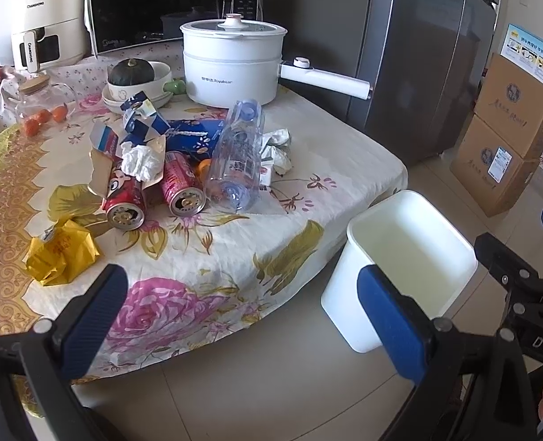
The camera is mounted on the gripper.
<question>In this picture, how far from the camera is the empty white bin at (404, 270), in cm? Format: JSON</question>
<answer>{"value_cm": 56.9}</answer>
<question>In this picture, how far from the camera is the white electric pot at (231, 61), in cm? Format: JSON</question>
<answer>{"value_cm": 45.2}</answer>
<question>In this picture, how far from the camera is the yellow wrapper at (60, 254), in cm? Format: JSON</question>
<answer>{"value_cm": 24.9}</answer>
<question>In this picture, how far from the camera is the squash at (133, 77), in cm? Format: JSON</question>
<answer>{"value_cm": 45.2}</answer>
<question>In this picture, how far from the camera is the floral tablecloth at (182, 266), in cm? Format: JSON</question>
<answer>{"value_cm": 29.2}</answer>
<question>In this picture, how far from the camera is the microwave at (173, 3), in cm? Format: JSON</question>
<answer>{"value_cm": 48.2}</answer>
